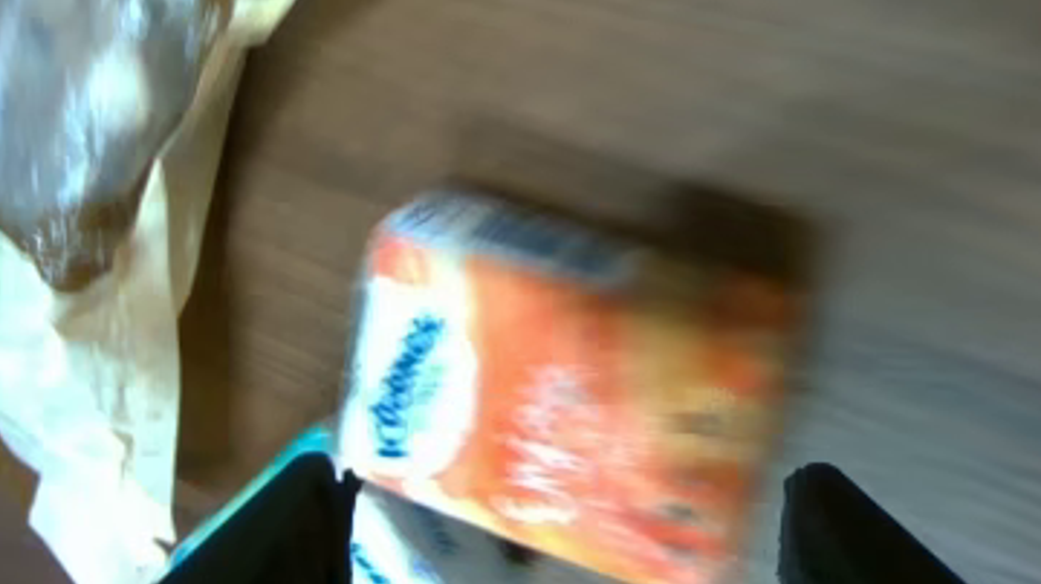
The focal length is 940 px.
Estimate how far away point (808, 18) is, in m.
0.153
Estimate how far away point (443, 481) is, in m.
0.167
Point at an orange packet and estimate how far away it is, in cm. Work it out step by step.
Pixel: (571, 357)
Opposite edges: (360, 331), (767, 451)
Size in the image = √((767 − 360)² + (451 − 331)²) = 424 px
Real size ≈ 7.5 cm
Depth = focal length × real size ÷ size in the image = 940 × 7.5 ÷ 424 = 16.6 cm
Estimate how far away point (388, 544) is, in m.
0.184
